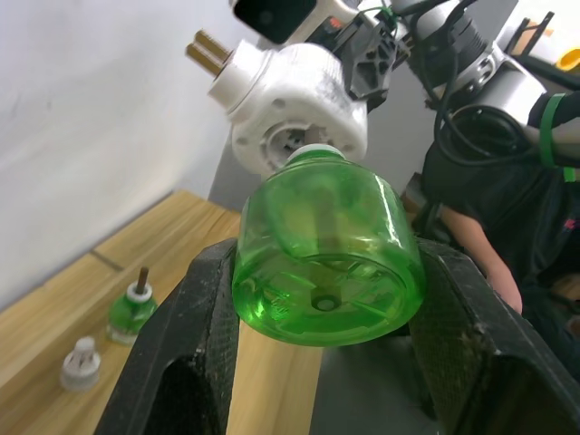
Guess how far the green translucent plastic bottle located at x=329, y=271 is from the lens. 3.0in from the camera.
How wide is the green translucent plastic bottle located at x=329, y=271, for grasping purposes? I'd say 1.6in.
